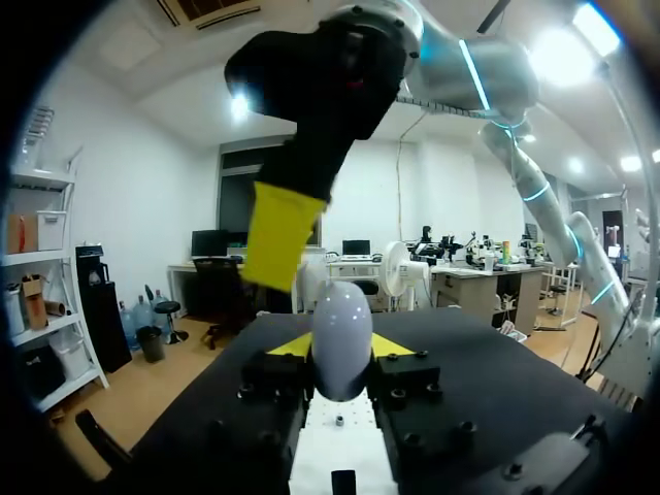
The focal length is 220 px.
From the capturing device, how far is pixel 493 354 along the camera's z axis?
0.34m

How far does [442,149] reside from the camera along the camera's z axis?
2657 mm

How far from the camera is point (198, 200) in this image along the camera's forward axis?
266.8cm

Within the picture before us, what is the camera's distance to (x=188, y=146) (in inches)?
87.63

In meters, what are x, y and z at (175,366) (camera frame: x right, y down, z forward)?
(-1.350, 0.942, 1.214)

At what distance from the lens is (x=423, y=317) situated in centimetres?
61.7

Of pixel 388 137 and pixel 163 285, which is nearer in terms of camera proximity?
pixel 163 285

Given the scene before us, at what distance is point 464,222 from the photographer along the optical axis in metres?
2.73

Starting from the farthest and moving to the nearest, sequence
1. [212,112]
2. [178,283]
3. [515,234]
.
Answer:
1. [515,234]
2. [178,283]
3. [212,112]

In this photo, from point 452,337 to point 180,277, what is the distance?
301.2 cm

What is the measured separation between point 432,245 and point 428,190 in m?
1.31

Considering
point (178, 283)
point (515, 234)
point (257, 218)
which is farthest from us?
point (515, 234)

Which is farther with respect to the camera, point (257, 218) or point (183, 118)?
point (183, 118)

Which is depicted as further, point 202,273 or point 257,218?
point 202,273

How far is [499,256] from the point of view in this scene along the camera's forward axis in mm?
1926

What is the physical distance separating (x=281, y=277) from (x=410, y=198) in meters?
3.02

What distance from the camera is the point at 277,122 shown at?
2.29 m

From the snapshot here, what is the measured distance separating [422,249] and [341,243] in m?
1.30

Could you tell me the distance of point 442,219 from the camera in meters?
2.73

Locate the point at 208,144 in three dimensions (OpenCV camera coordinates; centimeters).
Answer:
(-196.5, -161.1, 253.0)

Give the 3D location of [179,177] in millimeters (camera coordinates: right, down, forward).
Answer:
(-2121, -987, 2180)

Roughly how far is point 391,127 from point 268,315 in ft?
9.06

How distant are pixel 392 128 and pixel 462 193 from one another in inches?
53.41
